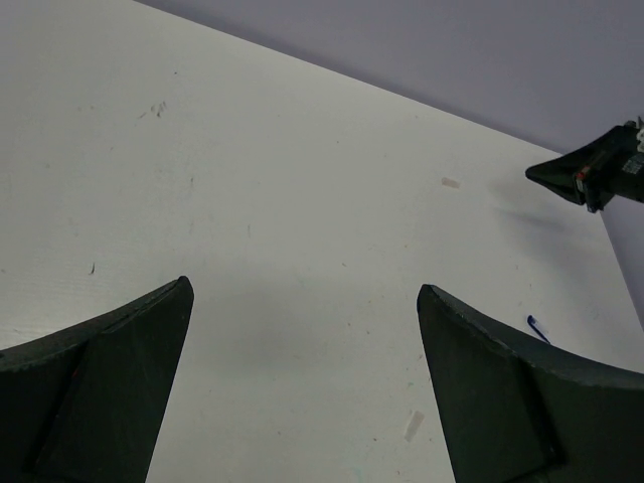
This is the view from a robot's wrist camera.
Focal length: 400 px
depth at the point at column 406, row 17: 57.6 centimeters
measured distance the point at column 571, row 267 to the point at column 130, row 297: 70.2 centimeters
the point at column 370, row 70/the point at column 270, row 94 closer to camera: the point at column 270, row 94
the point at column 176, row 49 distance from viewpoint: 52.5 centimeters
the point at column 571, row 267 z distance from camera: 69.2 centimeters
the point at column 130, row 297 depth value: 38.2 centimeters
